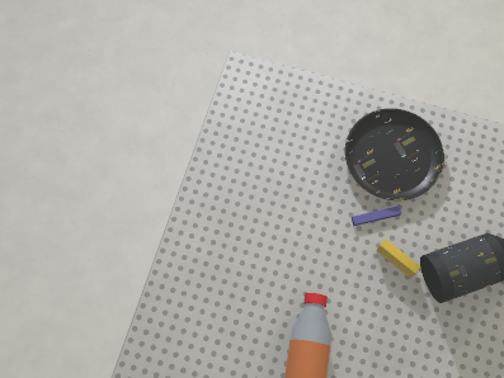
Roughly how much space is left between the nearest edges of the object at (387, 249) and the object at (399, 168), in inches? 2.4
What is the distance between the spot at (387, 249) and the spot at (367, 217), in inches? 2.4
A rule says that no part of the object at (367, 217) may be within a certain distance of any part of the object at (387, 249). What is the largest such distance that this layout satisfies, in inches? 1.3
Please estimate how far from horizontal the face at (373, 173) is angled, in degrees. 0
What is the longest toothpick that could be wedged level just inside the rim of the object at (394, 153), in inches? 5.5
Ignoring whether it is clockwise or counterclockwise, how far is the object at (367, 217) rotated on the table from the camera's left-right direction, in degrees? 13
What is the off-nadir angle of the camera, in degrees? 19
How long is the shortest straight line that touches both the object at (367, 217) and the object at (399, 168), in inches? 0.3
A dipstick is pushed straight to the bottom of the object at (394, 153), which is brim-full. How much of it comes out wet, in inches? 0.6
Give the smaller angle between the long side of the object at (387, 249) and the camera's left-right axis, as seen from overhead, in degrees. 41
